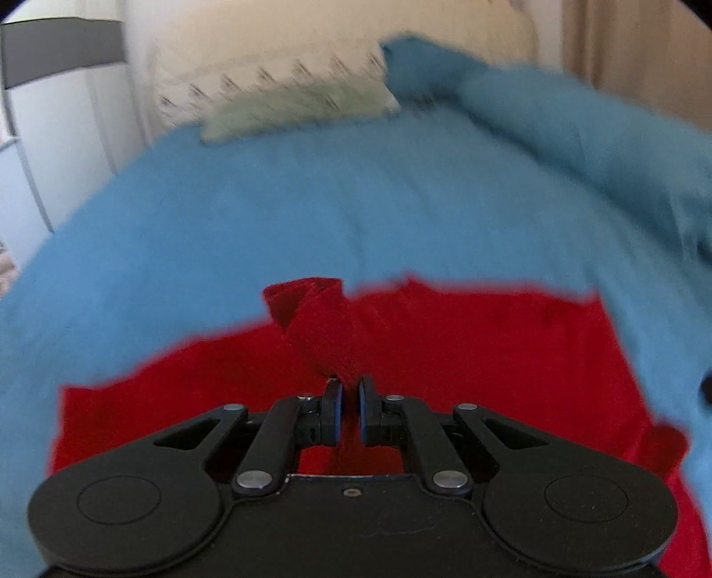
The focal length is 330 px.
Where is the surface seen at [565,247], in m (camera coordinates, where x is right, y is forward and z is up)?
(0.271, 0.356, 0.077)

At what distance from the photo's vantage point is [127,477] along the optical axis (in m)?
0.05

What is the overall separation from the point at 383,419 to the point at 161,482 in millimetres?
70

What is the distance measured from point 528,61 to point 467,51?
33.3 centimetres

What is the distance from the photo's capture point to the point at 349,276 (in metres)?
0.34

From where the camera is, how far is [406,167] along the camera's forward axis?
0.56 m

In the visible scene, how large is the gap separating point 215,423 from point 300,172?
22.02 inches

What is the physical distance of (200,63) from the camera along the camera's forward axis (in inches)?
40.79

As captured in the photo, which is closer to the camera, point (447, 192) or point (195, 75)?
point (447, 192)

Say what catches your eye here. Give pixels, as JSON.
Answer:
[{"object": "red sleeve", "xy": [316, 320]}]

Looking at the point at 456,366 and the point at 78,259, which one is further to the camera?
the point at 78,259

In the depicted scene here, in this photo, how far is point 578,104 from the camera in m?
0.46

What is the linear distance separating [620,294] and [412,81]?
1179 millimetres

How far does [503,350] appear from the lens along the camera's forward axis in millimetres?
242

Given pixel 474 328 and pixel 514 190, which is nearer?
pixel 474 328

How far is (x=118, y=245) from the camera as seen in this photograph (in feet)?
1.40

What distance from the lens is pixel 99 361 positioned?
263mm

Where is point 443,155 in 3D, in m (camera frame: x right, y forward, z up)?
(0.183, 0.606, 0.307)
